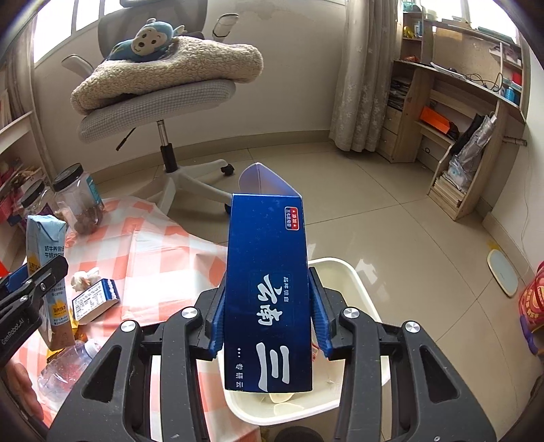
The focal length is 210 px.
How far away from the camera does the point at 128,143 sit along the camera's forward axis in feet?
3.364

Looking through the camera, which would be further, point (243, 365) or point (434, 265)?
point (434, 265)

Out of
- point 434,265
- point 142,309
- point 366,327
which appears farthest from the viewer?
point 434,265

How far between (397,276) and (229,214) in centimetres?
66.8

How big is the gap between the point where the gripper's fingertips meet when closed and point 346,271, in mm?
231

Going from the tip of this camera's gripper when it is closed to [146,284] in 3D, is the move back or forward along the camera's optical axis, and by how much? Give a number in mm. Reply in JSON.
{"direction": "forward", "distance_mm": 164}

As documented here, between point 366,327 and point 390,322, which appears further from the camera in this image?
point 390,322

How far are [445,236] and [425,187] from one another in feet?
1.444

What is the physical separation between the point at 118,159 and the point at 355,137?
60.20 inches

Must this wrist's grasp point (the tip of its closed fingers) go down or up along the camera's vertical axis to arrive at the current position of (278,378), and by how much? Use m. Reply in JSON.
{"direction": "down", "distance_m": 0.033}

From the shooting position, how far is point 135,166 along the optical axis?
1124 millimetres

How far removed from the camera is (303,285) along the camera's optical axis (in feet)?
0.314

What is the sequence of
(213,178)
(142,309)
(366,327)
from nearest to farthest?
(366,327) → (142,309) → (213,178)

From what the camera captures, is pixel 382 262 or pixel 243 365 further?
pixel 382 262

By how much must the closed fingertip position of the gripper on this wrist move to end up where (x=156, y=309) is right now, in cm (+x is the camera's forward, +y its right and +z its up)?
(13.4, -17.5, -9.6)

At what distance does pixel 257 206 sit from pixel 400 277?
68.8cm

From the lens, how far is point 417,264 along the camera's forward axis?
2.072 feet

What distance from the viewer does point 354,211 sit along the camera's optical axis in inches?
33.32

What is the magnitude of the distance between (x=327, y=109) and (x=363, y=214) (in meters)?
0.852

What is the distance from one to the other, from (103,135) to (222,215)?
1.777ft

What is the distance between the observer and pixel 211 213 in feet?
2.698

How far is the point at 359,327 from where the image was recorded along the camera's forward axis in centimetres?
6.8

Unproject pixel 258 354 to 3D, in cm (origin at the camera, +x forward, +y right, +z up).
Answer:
(7.9, -0.6, -5.9)

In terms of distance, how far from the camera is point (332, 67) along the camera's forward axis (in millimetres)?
1054

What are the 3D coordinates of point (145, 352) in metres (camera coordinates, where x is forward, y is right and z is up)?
(0.060, -0.051, -0.052)

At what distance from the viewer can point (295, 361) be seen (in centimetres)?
7.9

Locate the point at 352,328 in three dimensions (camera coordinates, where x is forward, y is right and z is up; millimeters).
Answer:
(70, 31, -42)
